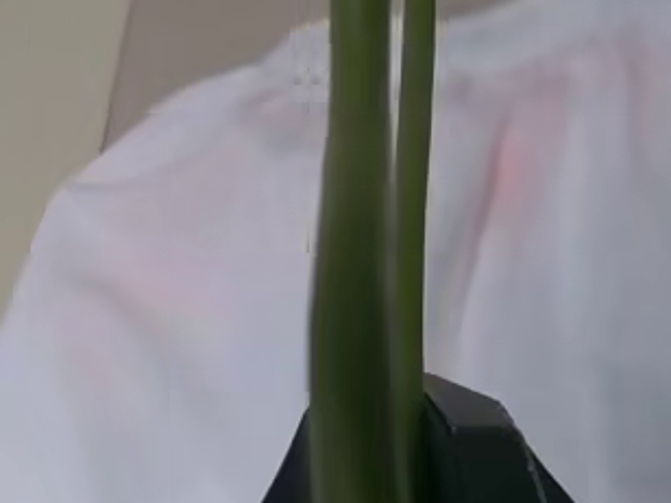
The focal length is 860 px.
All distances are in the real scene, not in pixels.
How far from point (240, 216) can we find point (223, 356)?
0.041m

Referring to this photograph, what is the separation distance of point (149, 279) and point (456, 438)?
205 mm

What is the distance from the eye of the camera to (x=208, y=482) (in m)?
0.231

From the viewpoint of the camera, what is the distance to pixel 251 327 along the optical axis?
0.239 metres

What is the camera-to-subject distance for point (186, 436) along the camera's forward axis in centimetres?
23.9

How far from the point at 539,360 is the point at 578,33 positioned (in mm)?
91

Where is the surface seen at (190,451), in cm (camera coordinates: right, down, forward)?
(-4.1, 5.6, 23.7)

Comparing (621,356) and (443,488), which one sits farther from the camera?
(621,356)

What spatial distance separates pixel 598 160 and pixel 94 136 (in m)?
0.211

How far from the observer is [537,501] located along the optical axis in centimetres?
6.7

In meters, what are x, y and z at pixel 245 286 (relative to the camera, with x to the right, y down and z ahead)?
(-0.026, 0.010, 0.245)

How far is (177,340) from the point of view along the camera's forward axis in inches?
9.91

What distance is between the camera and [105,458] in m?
0.254

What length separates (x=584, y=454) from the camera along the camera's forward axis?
0.617 ft

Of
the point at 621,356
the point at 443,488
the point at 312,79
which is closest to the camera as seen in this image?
the point at 443,488

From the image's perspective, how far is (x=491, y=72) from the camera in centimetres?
24.5

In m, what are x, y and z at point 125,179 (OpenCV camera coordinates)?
(-0.068, -0.023, 0.282)

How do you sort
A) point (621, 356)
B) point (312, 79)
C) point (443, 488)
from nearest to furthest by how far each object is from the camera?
point (443, 488) → point (621, 356) → point (312, 79)

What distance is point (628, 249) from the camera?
0.204 meters

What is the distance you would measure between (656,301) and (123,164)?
171mm

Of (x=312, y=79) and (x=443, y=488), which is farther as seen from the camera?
(x=312, y=79)

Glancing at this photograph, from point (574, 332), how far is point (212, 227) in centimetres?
11.1
